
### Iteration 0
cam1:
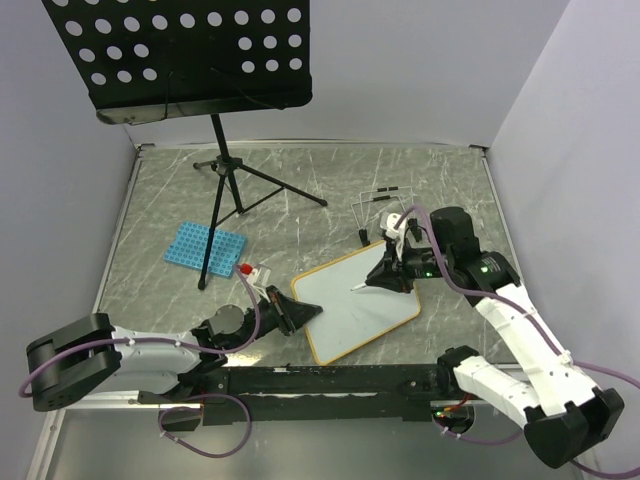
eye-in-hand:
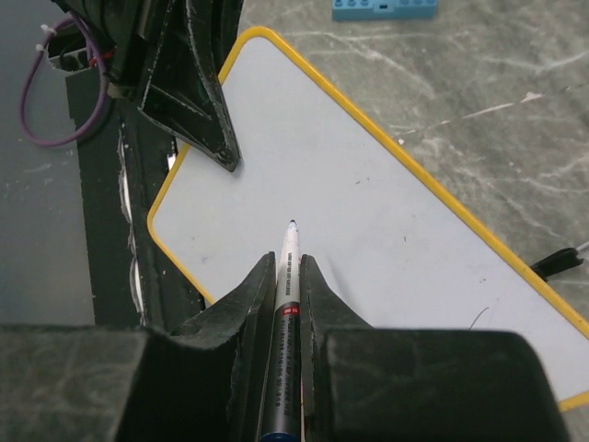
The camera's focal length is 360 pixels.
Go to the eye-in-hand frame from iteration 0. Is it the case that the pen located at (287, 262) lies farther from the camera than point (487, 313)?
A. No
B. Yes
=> A.

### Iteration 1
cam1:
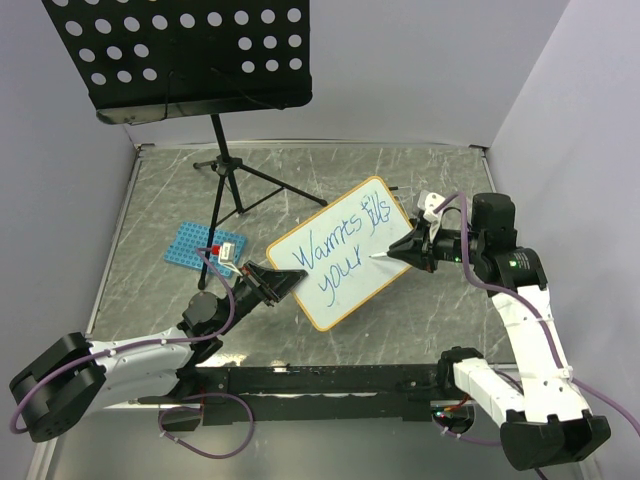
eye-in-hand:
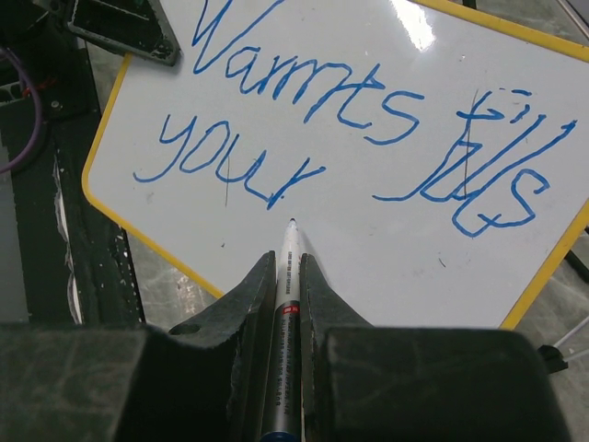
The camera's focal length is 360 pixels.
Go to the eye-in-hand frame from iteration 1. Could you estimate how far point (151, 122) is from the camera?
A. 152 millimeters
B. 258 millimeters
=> B.
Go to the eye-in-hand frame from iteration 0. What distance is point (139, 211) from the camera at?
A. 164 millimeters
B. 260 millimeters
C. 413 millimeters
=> C.
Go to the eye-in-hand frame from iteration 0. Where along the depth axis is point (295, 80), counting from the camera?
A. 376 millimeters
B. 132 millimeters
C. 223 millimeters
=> C.
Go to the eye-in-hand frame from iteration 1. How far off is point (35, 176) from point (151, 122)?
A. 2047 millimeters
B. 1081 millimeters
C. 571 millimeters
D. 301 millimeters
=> D.
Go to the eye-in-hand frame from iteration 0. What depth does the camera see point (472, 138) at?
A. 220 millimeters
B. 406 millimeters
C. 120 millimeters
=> B.
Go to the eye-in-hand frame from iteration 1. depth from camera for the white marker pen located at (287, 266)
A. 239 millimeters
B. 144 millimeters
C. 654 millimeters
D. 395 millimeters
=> B.
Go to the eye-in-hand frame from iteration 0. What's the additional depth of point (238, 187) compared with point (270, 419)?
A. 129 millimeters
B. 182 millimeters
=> B.
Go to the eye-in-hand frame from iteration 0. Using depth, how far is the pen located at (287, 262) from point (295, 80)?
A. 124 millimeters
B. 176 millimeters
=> A.
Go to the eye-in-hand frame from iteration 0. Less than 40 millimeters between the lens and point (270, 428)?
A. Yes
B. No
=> B.
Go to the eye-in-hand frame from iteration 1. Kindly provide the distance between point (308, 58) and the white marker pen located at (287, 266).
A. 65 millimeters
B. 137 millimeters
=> B.
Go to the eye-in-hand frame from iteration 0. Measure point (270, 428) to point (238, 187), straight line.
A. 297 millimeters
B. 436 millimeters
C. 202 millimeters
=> C.
